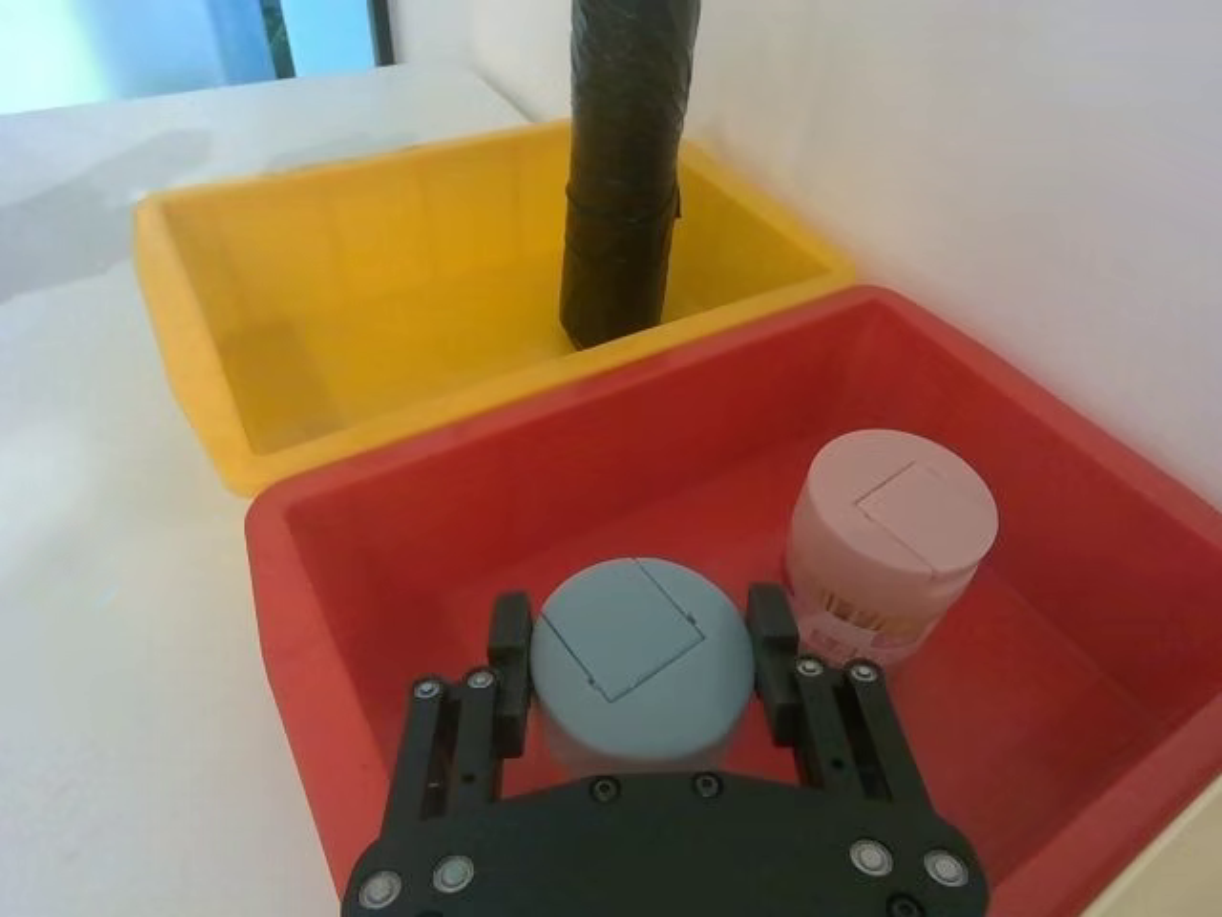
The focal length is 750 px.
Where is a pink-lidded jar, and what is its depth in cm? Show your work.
Pixel: (892, 530)
Edge pixels: (796, 508), (961, 591)
Span in pixels = sqrt((961 - 796)**2 + (591 - 508)**2) = 185 px
True span ~ 4.4 cm
Depth = focal length * true span / span in pixels = 750 * 4.4 / 185 = 17.8 cm
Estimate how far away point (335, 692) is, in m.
0.16
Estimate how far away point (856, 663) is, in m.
0.15
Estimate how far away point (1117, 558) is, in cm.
22.4
